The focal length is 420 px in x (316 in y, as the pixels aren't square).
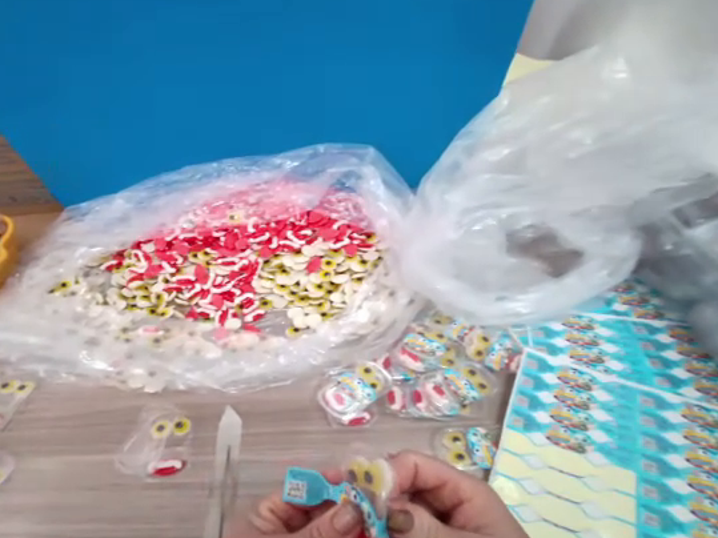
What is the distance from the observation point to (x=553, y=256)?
2.011ft

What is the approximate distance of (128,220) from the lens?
21.08 inches

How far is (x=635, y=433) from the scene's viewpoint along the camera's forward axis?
17.08 inches

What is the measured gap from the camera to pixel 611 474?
1.324 feet

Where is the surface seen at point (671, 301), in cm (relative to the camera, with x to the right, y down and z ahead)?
(37.2, 5.3, 55.0)

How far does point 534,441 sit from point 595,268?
283 millimetres

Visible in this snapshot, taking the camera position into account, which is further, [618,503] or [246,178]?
[246,178]

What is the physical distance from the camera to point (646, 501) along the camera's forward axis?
0.388 meters

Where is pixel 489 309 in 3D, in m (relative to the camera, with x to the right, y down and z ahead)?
(0.138, 0.059, 0.471)

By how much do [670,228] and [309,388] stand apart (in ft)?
1.495

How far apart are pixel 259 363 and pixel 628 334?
1.418ft

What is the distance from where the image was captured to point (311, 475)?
0.255 m

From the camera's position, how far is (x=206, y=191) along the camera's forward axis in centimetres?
52.4

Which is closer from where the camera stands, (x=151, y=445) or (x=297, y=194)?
(x=151, y=445)

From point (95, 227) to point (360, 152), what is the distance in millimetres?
372

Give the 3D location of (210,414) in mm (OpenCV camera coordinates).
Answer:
(-158, 202, 421)

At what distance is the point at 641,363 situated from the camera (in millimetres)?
500

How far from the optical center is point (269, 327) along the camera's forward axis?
507 millimetres

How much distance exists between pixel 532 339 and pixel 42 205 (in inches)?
32.51

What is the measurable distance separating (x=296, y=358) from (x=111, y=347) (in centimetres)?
21.6

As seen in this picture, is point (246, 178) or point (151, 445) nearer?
point (151, 445)
